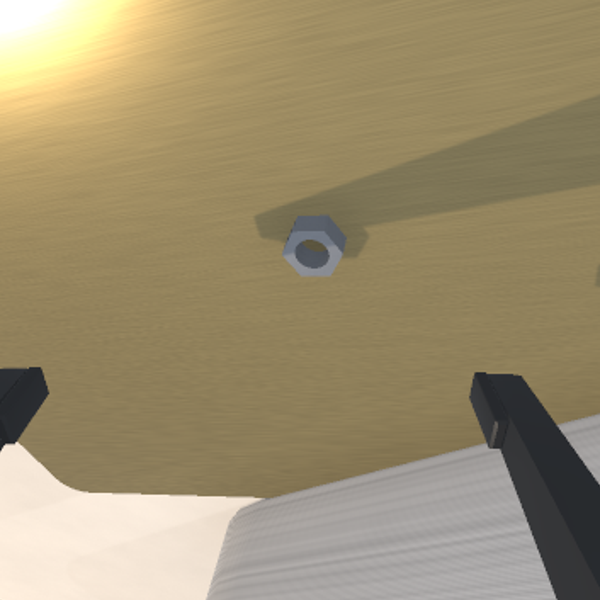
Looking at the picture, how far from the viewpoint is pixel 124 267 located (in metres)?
0.152

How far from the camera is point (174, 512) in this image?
0.255m

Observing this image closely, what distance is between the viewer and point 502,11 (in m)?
0.095

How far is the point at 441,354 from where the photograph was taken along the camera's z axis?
151 mm

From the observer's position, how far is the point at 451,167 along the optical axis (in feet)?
0.377

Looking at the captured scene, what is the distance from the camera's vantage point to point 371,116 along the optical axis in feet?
0.365

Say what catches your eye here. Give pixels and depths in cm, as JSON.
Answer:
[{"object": "nut", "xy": [310, 257], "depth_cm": 13.4}]

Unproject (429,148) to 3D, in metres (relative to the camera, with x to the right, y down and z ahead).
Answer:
(0.027, -0.031, 0.113)

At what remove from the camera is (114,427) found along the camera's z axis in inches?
8.30

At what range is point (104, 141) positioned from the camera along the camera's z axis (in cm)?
12.7

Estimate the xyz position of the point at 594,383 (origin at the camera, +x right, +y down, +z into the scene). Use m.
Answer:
(0.082, 0.023, 0.147)
